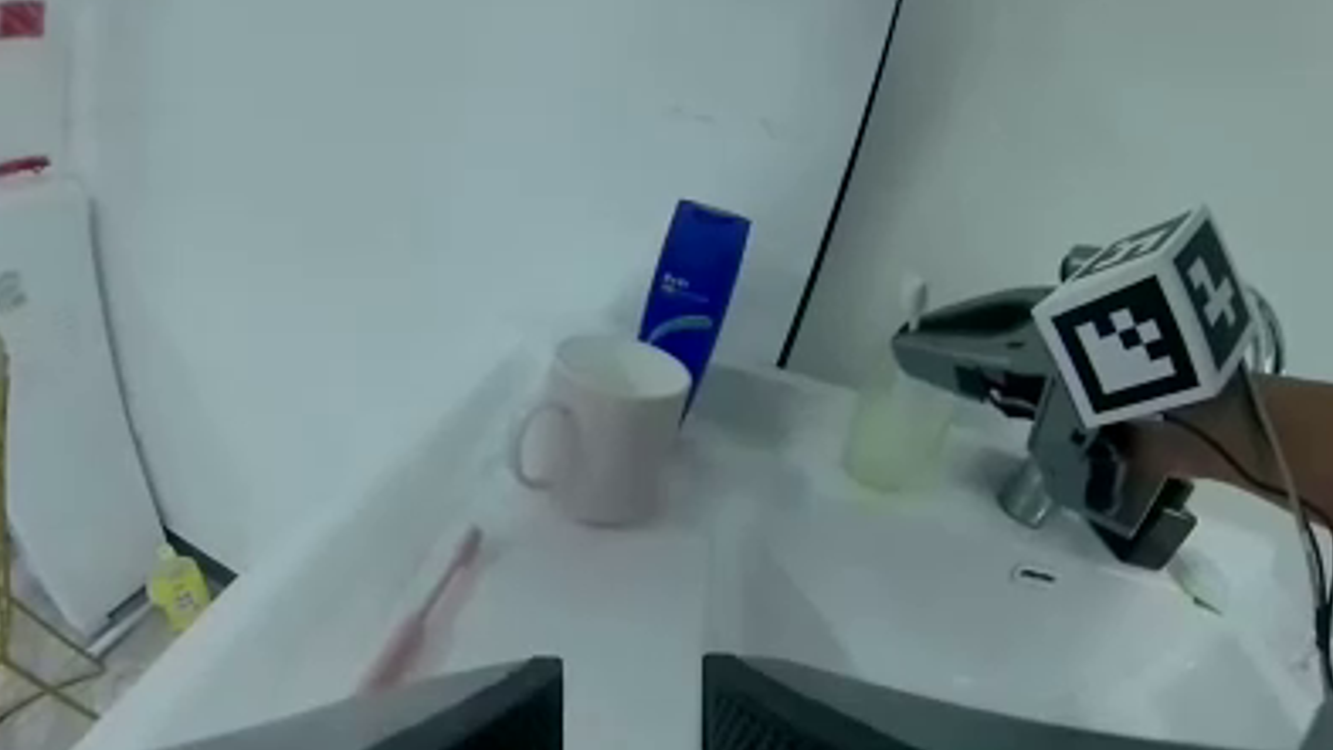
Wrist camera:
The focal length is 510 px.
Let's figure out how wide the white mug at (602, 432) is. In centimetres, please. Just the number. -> 8.3
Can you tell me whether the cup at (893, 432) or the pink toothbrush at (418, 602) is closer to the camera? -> pink toothbrush
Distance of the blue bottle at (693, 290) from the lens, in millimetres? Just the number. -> 336
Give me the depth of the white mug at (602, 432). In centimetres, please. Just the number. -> 26.7
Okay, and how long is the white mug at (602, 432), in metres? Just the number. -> 0.120
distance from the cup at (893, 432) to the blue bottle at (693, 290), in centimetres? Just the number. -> 18.4
